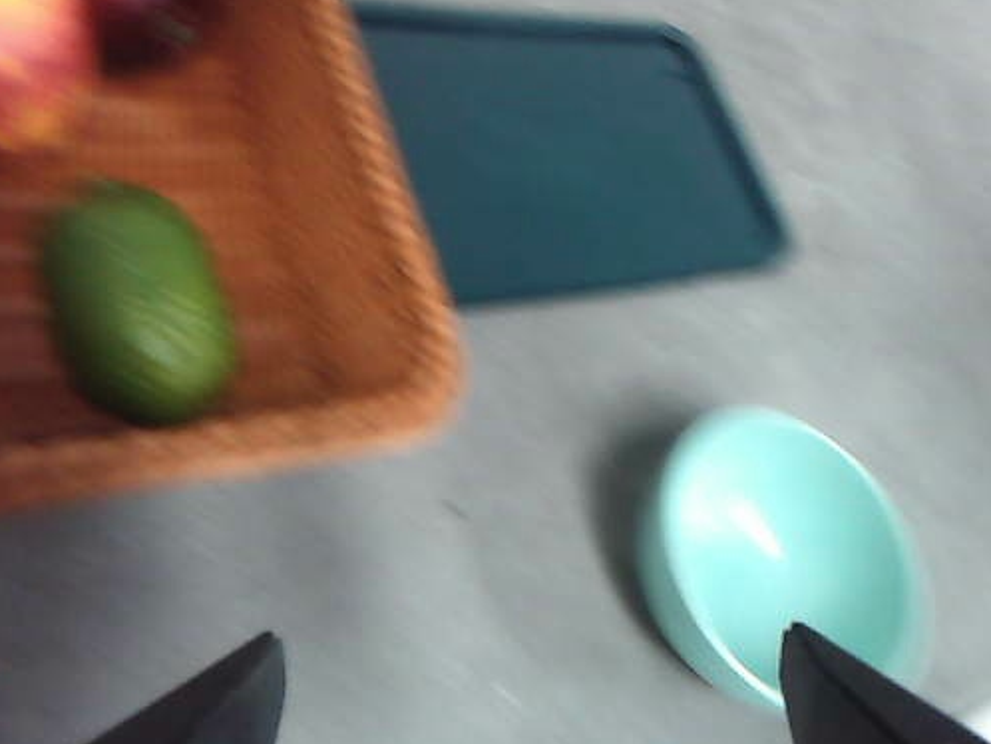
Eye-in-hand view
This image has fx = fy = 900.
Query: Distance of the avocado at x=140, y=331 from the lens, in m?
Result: 0.27m.
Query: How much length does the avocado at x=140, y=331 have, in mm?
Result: 81mm.
